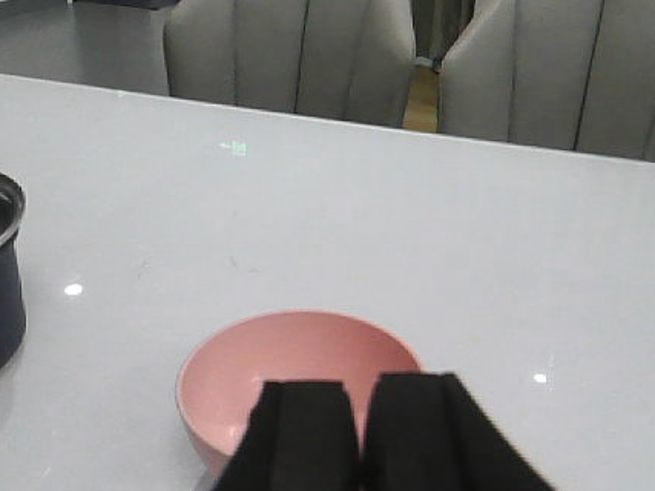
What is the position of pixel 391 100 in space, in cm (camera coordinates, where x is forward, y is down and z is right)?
(130.3, -25.2, 11.2)

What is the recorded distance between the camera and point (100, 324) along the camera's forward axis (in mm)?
547

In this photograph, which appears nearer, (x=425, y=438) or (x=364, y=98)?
(x=425, y=438)

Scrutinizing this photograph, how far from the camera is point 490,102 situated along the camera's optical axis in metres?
1.270

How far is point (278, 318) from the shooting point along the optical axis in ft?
1.525

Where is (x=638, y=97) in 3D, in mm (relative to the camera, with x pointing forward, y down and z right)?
(1233, -243, 512)

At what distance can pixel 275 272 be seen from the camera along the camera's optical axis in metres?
0.621

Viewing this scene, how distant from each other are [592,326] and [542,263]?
3.68 inches

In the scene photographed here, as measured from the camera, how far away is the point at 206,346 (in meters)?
0.430

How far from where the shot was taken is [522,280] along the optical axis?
24.59 inches

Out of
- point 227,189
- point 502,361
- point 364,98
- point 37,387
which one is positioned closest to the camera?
point 37,387

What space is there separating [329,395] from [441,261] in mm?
550

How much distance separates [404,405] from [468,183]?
0.712 meters

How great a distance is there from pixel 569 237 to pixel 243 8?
3.057ft

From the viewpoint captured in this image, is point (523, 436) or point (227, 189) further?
point (227, 189)

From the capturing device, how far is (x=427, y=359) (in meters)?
0.524

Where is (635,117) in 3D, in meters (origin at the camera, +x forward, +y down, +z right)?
(1.241, -0.212, 0.510)

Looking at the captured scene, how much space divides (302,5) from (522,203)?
82.3cm

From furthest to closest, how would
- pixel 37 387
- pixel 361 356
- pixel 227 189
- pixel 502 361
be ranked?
1. pixel 227 189
2. pixel 502 361
3. pixel 37 387
4. pixel 361 356

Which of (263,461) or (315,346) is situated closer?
(263,461)

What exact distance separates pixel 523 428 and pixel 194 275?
28.4 centimetres

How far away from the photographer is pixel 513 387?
501 millimetres

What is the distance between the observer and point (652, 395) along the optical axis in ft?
1.639
